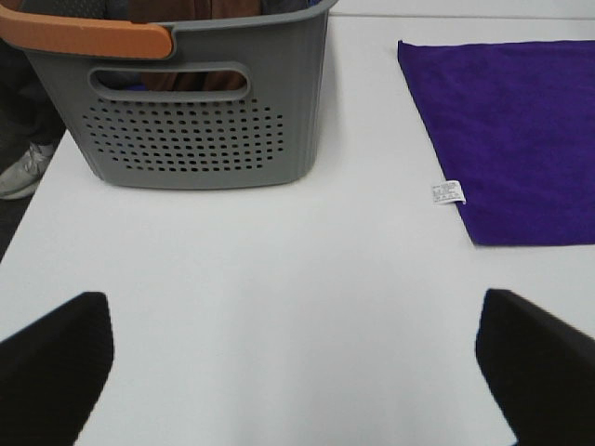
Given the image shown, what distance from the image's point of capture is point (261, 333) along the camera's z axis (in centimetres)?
36.9

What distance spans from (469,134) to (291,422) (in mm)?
359

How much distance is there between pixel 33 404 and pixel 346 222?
1.204 feet

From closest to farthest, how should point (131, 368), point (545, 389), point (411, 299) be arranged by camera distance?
point (545, 389) < point (131, 368) < point (411, 299)

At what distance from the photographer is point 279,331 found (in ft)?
1.214

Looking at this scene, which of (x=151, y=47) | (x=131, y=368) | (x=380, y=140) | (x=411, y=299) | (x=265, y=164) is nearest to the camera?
(x=151, y=47)

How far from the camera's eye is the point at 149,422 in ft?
1.071

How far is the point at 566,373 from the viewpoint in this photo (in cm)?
8.7

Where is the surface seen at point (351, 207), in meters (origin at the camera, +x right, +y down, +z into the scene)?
(0.055, 0.005, 0.451)

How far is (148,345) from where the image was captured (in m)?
0.362

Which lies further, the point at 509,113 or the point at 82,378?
the point at 509,113

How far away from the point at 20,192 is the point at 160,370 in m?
1.337

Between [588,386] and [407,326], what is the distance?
0.996 feet

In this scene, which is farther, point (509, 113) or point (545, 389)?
point (509, 113)

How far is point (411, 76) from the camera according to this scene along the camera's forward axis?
0.584m

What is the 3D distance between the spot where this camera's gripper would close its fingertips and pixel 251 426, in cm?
24.3

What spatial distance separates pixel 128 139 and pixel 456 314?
0.314 metres

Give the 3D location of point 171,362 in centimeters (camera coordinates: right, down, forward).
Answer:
(-9.5, 12.3, 35.3)

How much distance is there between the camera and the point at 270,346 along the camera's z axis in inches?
14.25

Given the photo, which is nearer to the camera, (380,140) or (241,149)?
(241,149)

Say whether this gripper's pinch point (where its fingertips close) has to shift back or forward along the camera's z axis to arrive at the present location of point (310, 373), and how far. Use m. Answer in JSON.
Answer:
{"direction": "forward", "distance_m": 0.228}

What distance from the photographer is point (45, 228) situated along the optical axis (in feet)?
1.416

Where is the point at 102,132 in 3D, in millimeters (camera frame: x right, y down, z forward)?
(-165, -60, 395)

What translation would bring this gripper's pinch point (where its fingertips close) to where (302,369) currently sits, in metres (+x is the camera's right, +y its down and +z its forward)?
(0.005, 0.095, 0.230)

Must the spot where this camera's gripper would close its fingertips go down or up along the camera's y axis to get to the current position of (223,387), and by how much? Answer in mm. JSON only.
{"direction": "down", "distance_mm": 106}

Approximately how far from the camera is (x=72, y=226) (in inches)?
17.03

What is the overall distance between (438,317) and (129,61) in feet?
1.018
